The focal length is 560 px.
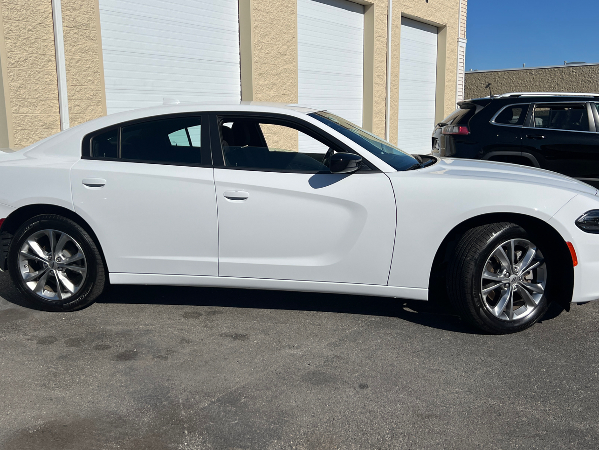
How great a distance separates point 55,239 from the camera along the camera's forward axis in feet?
13.7

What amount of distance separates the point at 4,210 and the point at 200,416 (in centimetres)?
243

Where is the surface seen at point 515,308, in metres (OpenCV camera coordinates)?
(1.49, 0.58, 3.93)

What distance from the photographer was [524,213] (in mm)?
3711

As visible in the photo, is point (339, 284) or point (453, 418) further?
point (339, 284)

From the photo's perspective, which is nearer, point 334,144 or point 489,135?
point 334,144

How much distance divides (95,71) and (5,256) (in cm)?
527

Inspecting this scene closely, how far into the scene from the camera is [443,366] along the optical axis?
11.2ft

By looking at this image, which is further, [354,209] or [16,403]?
[354,209]

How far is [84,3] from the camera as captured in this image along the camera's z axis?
840cm

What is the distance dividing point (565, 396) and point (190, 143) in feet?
9.46

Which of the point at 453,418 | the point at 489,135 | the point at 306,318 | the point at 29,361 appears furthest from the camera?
the point at 489,135

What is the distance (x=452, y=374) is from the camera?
332 centimetres

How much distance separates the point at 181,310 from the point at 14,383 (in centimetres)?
141

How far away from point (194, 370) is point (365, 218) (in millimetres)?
1492

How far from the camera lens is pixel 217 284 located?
4.07m

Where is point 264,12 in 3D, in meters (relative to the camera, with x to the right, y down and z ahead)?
(-0.75, -4.45, 11.62)

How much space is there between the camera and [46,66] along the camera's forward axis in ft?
26.6

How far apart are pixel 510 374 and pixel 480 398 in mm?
383

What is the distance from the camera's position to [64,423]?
2.77 metres

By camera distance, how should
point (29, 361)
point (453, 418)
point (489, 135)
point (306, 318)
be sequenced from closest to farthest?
point (453, 418) → point (29, 361) → point (306, 318) → point (489, 135)

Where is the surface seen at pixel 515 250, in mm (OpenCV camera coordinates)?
(1467, 172, 3866)

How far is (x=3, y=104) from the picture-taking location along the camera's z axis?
7.65 m
